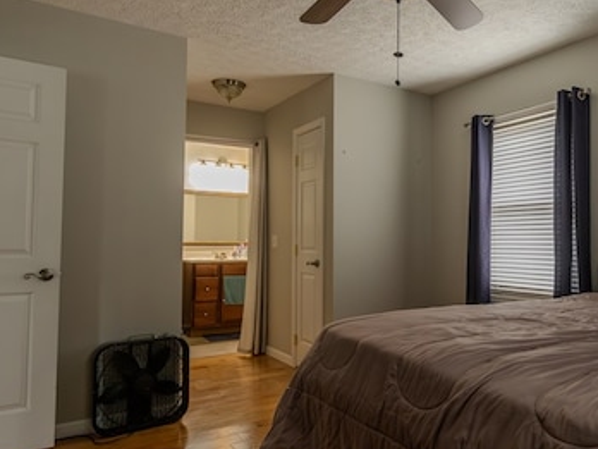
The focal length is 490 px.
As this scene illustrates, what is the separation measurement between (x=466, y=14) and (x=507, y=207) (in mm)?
1924

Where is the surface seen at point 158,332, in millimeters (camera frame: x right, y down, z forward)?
(-875, 713, 3469)

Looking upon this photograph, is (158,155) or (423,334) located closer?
(423,334)

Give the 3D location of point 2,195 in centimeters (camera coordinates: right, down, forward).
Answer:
(-150, -15, 294)

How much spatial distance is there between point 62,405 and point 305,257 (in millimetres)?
2074

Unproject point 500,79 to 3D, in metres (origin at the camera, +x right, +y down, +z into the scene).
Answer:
(1.63, -1.17, 3.70)

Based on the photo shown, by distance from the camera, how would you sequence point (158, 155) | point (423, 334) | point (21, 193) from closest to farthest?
1. point (423, 334)
2. point (21, 193)
3. point (158, 155)

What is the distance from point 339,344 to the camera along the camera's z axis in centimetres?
169

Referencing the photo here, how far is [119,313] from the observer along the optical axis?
3.37 meters

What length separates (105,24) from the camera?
3.39 meters

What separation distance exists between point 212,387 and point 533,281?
2.60 meters

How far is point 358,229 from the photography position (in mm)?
4077

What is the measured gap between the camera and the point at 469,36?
3129 mm

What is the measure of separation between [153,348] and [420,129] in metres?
2.86

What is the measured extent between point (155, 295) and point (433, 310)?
210 cm

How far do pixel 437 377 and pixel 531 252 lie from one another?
2.60m

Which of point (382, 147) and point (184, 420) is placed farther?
point (382, 147)

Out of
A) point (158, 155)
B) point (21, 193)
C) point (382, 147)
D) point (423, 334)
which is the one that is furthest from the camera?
point (382, 147)

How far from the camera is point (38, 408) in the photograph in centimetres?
297

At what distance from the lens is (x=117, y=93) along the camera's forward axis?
3.41 metres

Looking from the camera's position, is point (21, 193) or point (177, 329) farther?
point (177, 329)

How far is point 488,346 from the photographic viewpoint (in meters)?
1.30

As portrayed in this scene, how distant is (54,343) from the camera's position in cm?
300
